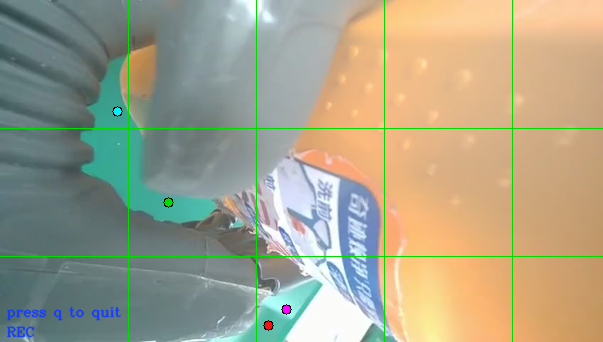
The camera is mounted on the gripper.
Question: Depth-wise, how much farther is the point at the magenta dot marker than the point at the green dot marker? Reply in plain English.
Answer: Estimated 0.287 meters.

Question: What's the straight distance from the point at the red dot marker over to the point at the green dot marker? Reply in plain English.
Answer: My estimate is 0.380 meters.

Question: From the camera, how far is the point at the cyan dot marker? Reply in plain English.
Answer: It's about 0.258 meters away.

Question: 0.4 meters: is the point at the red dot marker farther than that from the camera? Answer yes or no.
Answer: Yes.

